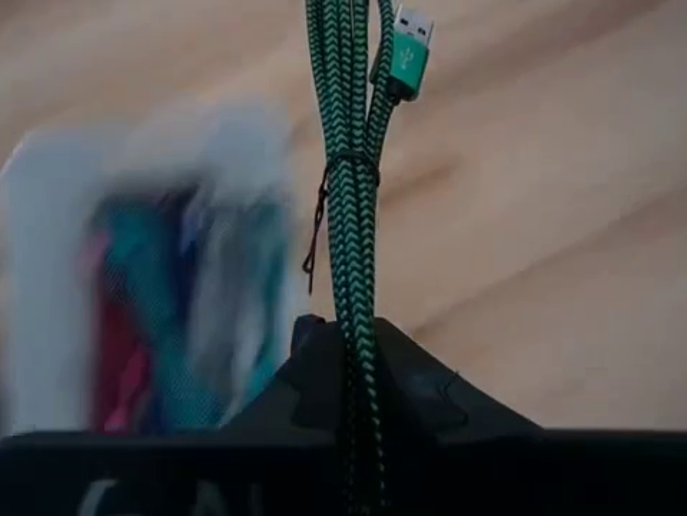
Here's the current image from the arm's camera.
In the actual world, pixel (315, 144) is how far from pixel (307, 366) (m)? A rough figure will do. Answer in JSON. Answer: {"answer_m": 0.24}
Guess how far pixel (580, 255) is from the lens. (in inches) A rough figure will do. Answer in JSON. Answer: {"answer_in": 12}
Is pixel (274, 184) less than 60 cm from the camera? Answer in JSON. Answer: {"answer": true}
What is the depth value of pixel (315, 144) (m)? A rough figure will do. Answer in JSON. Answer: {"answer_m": 0.30}
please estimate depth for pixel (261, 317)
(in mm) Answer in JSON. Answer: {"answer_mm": 278}
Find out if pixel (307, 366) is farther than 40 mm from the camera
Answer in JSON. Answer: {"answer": true}
